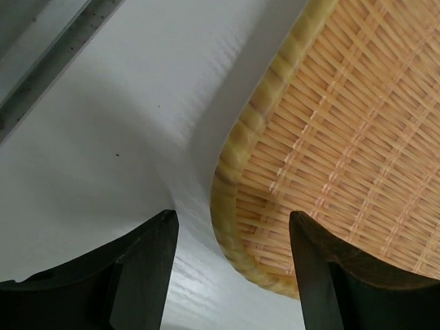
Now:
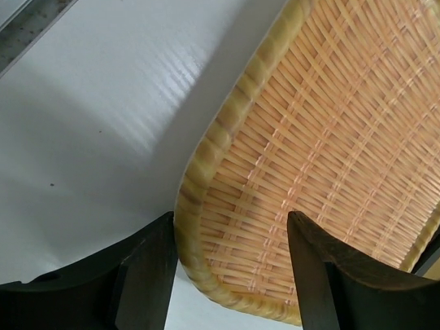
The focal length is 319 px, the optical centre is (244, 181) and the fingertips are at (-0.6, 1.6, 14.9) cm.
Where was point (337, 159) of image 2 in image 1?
[385, 142]
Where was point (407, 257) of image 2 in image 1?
out of view
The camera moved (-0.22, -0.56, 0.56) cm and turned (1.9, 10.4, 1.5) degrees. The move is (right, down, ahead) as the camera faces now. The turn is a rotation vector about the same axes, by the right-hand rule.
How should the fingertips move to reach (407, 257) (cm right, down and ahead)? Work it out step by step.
In image 1: out of view, so can't triangulate
Depth by eye ≈ 23.8 cm
Right of the camera = (x − centre x) × depth ÷ focal length = (407 − 244) × 23.8 ÷ 319 = 12.2 cm
Down from the camera = (y − centre y) × depth ÷ focal length = (257 − 181) × 23.8 ÷ 319 = 5.7 cm
From the fingertips = (right, down, depth) − fingertips = (12.2, 5.7, 23.8) − (-0.6, 1.6, 14.9) = (12.8, 4.1, 8.9) cm
Between the fingers? no
